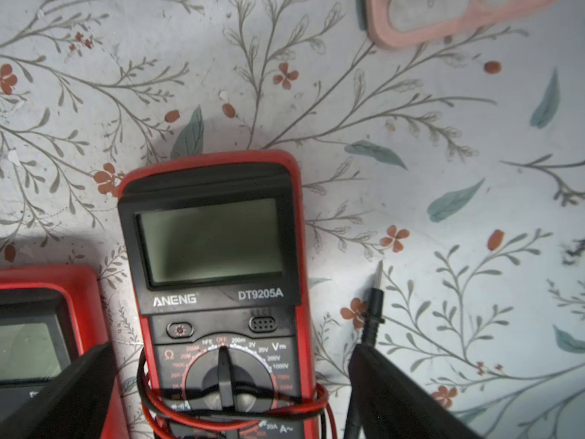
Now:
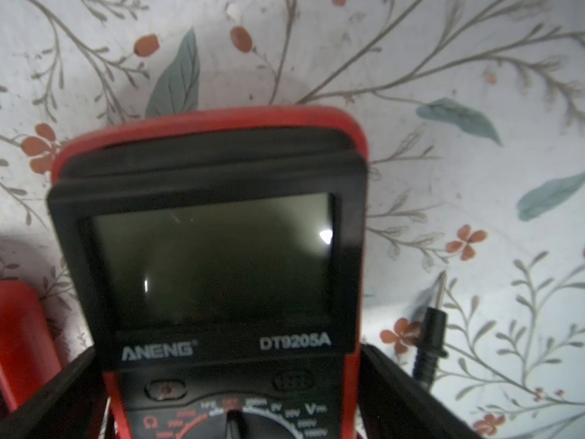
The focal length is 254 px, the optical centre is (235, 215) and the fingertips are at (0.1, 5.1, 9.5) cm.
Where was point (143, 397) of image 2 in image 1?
[165, 335]
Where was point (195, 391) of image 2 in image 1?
[199, 331]
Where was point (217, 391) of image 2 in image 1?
[212, 331]
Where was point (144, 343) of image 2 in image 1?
[167, 294]
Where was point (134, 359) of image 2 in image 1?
[160, 305]
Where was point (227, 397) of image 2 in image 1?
[219, 336]
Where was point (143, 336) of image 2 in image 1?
[166, 289]
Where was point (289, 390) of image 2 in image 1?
[260, 331]
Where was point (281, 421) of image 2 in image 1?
[256, 355]
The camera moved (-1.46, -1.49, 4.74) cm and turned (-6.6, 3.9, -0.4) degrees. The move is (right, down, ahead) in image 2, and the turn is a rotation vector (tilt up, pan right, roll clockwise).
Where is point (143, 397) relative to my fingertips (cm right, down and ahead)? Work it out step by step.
In image 1: (165, 335)
Lens distortion: small
Without the rotation = (165, 335) rotated by (6.6, -3.9, 0.4) degrees = (149, 302)
Shift in y = 302 − 397 = -95 px
Pixels from centre = 302 − 215 = 87 px
Depth = (focal length × move down − pixels from centre × move ahead) ÷ shift = (254 × (-1.49) − 87 × 4.74) ÷ (-95) = (-378.46 − 412.38) ÷ (-95) = -790.84 ÷ (-95) = 8.3 cm
Right of the camera ≈ -3.0 cm
Down from the camera ≈ 5.6 cm
From the fingertips = (right, down, depth) − fingertips = (-3.0, 5.6, 8.3) − (0.1, 5.1, 9.5) = (-3.1, 0.5, -1.2) cm
Is that point where the fingertips would close? maybe
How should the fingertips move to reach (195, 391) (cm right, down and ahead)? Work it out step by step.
In image 1: (199, 331)
Lens distortion: small
Without the rotation = (199, 331) rotated by (6.6, -3.9, 0.4) degrees = (182, 298)
Shift in y = 298 − 391 = -93 px
Pixels from centre = 298 − 215 = 83 px
Depth = (focal length × move down − pixels from centre × move ahead) ÷ shift = (254 × (-1.49) − 83 × 4.74) ÷ (-93) = (-378.46 − 393.42) ÷ (-93) = -771.88 ÷ (-93) = 8.3 cm
Right of the camera ≈ -1.3 cm
Down from the camera ≈ 5.4 cm
From the fingertips = (right, down, depth) − fingertips = (-1.3, 5.4, 8.3) − (0.1, 5.1, 9.5) = (-1.4, 0.3, -1.2) cm
Is that point where the fingertips would close? yes
